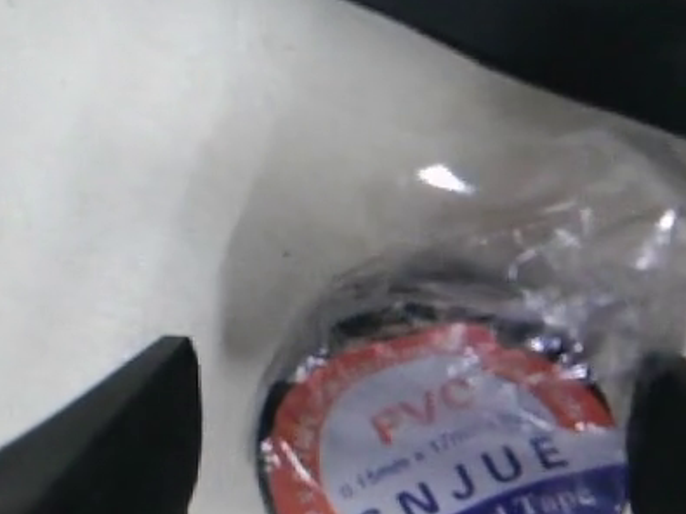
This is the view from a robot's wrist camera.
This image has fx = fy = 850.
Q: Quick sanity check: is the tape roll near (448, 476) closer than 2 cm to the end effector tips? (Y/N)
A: Y.
